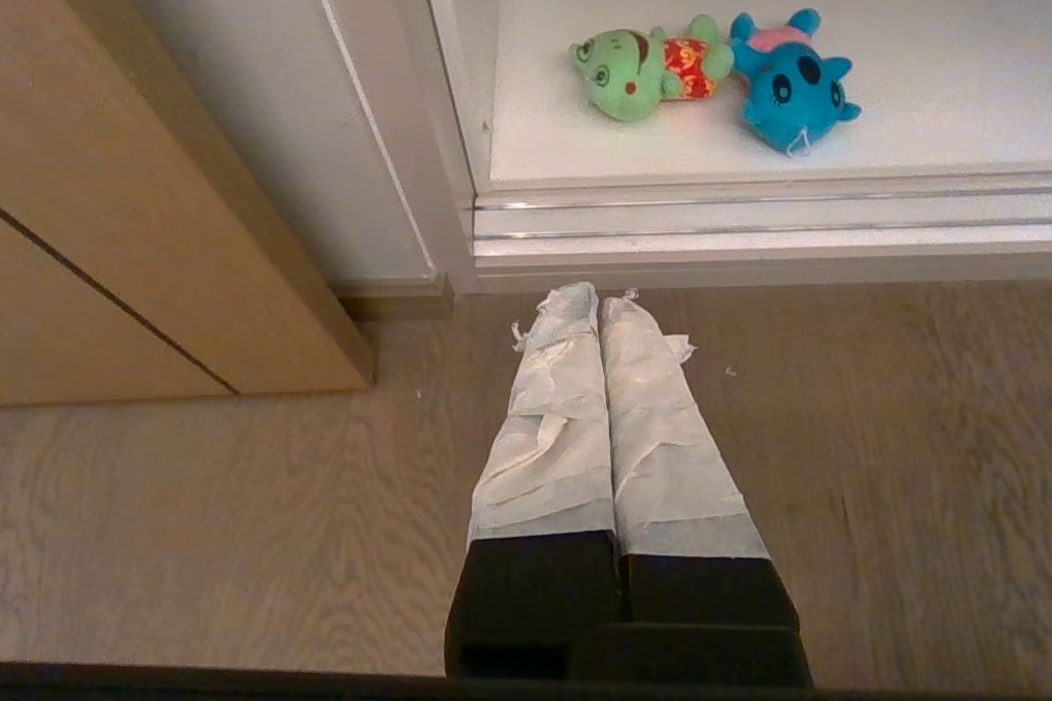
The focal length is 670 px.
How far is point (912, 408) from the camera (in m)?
0.748
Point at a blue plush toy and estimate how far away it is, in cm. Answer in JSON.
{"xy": [796, 105], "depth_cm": 74.3}
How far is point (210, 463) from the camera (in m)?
0.785
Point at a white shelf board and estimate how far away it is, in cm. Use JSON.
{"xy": [988, 85], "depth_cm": 83.1}
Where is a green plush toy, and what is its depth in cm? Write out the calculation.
Location: (639, 74)
Opposite edges: (586, 86), (725, 42)
Apparent size = sqrt((725 - 586)^2 + (86 - 42)^2) = 146 px
True size ≈ 18.0 cm
Distance = focal length * true size / apparent size = 670 * 18.0 / 146 = 82.6 cm
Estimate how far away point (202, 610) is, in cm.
71.5
